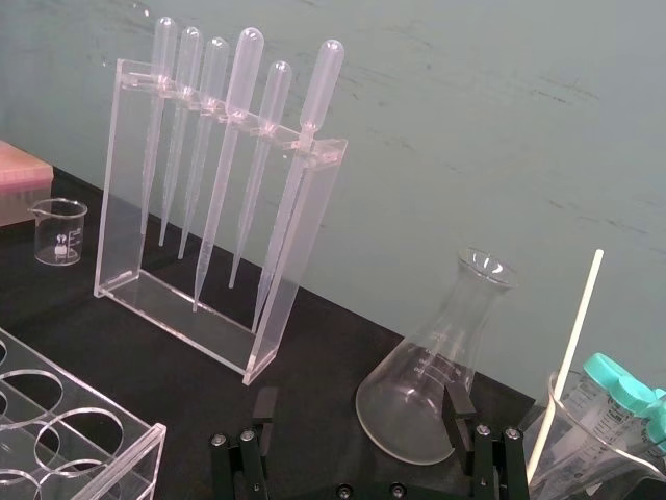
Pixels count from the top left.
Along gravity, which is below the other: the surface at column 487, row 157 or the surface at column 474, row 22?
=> surface at column 487, row 157
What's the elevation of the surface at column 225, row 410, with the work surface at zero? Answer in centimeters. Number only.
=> 0.0
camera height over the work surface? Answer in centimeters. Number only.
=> 23.2
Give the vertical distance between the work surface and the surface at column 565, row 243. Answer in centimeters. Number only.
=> 10.5
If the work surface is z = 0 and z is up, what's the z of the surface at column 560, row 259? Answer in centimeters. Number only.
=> 8.2
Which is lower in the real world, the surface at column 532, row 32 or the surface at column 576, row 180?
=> surface at column 576, row 180
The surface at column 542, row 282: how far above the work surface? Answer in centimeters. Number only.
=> 3.9
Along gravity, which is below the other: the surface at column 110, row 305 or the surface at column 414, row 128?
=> surface at column 110, row 305
